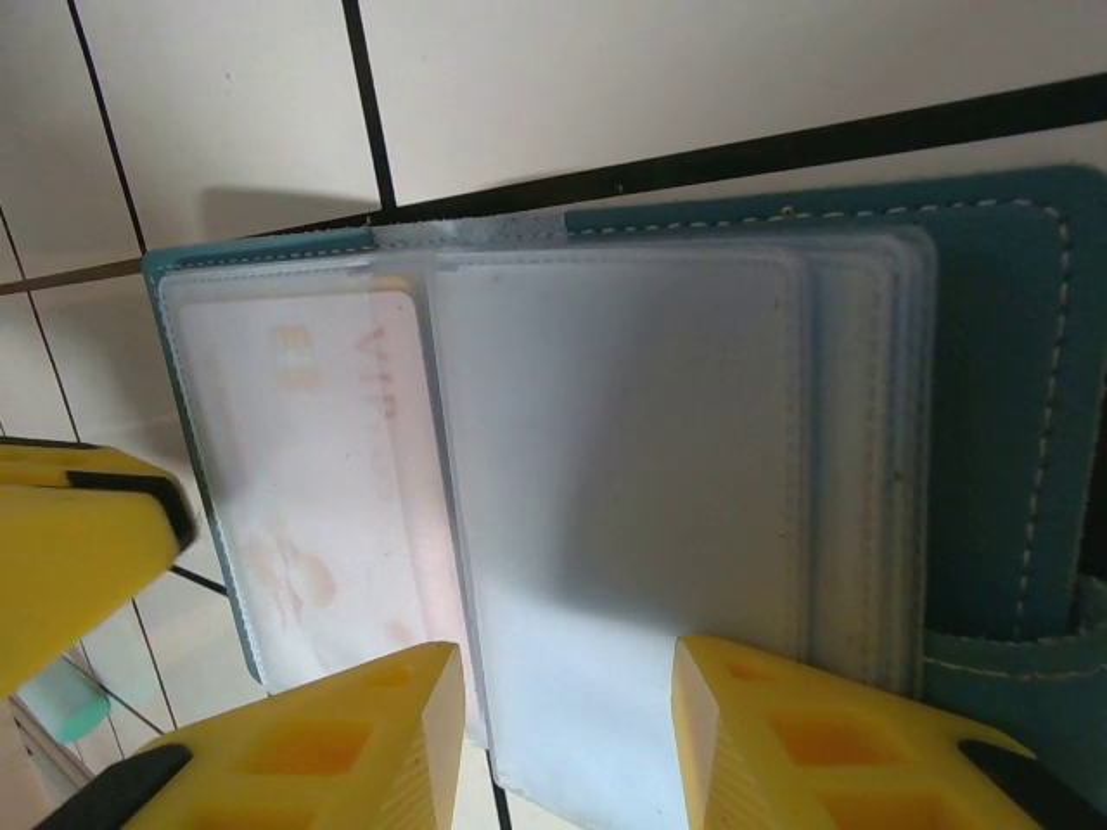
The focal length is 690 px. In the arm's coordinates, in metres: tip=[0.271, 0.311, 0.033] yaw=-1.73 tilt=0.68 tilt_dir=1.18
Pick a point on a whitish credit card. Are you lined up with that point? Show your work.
Whitish credit card: at (320, 469)
Spot straight below the gripper: (604, 642)
Gap right in the picture ≈ -0.063 m
Gap up in the picture ≈ 0.014 m
Picture right, in the arm's axes = (cos(yaw), sin(yaw)) = (cos(-1.73), sin(-1.73)) = (-0.159, -0.987)
Picture up, in the arm's axes = (-sin(yaw), cos(yaw)) = (0.987, -0.159)
Move = gap right · picture right + gap up · picture up = -0.063 · (-0.159, -0.987) + 0.014 · (0.987, -0.159) = (0.024, 0.060) m
Target = tip + move = (0.271, 0.311) + (0.024, 0.060) = (0.295, 0.371) m
Length of the move = √(0.024² + 0.060²) = 0.065 m
Lined up (within 0.02 m)? 0.065 ≥ 0.02, so no
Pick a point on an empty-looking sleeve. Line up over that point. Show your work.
Empty-looking sleeve: at (566, 711)
Spot straight below the gripper: (604, 642)
Gap right in the picture ≈ -0.007 m
Gap up in the picture ≈ -0.016 m
Picture right, in the arm's axes = (cos(yaw), sin(yaw)) = (cos(-1.73), sin(-1.73)) = (-0.159, -0.987)
Picture up, in the arm's axes = (-sin(yaw), cos(yaw)) = (0.987, -0.159)
Move = gap right · picture right + gap up · picture up = -0.007 · (-0.159, -0.987) + (-0.016) · (0.987, -0.159) = (-0.015, 0.009) m
Target = tip + move = (0.271, 0.311) + (-0.015, 0.009) = (0.256, 0.320) m
Length of the move = √((-0.015)² + 0.009²) = 0.017 m
Lined up already (within 0.02 m)? 0.017 < 0.02, so yes
